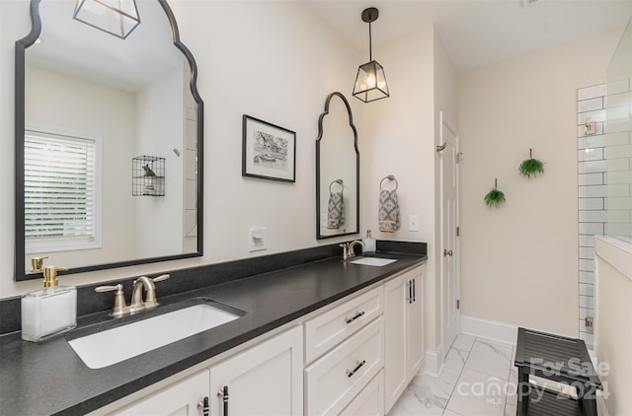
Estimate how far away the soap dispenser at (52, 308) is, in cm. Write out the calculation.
Edges: (47, 265), (47, 338)
True size ≈ 20.5 cm
Apparent size = 338 - 265 = 73 px
Focal length ≈ 290 px
Depth = focal length * true size / apparent size = 290 * 20.5 / 73 = 81.4 cm
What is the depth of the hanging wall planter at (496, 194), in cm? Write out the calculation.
Edges: (495, 178), (495, 207)
True size ≈ 28.5 cm
Apparent size = 207 - 178 = 29 px
Depth = focal length * true size / apparent size = 290 * 28.5 / 29 = 285.0 cm
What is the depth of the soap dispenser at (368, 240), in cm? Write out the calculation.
Edges: (369, 229), (369, 252)
True size ≈ 19.4 cm
Apparent size = 252 - 229 = 23 px
Depth = focal length * true size / apparent size = 290 * 19.4 / 23 = 244.6 cm
